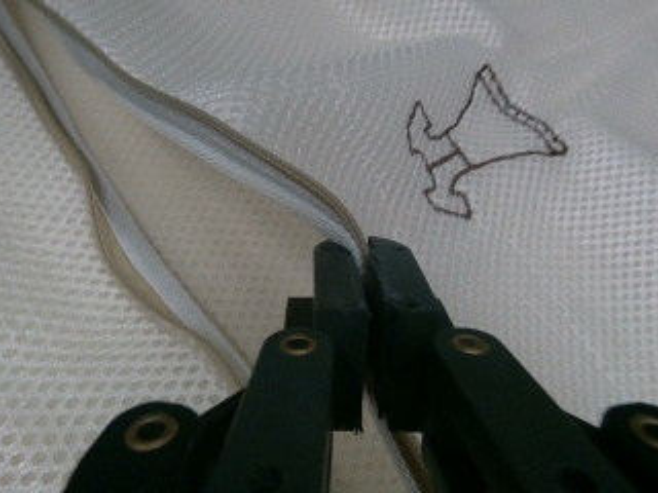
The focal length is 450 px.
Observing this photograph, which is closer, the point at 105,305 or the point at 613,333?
the point at 105,305

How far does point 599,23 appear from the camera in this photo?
0.747ft

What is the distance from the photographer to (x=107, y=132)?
14.7cm

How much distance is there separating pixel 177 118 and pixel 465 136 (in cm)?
10.5

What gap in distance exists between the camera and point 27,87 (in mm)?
142

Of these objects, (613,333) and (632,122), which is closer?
(613,333)

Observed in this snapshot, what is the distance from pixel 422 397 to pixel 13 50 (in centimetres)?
17.1

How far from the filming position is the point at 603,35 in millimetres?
224

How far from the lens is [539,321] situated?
0.502ft

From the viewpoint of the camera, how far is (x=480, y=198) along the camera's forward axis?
16.5cm

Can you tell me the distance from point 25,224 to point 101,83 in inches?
2.59

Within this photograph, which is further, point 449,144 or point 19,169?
point 449,144

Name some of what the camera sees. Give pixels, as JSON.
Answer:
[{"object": "mesh bag", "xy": [595, 247]}]

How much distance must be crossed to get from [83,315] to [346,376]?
0.064 meters

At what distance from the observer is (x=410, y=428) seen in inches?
3.14

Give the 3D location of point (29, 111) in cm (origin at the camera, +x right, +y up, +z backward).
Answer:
(-9.4, 4.2, -13.7)

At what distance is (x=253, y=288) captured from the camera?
126 mm

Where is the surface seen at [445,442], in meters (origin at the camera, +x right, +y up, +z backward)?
(0.018, -0.030, -0.069)
